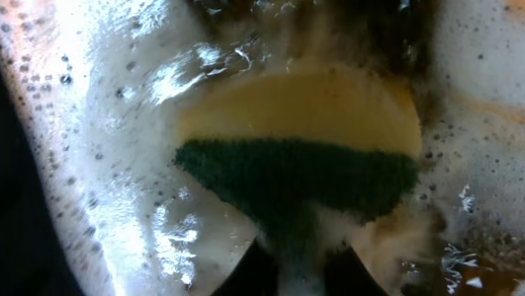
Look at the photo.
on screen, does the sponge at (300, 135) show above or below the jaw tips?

above

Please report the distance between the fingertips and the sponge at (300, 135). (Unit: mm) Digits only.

37

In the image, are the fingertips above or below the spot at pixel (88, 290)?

above

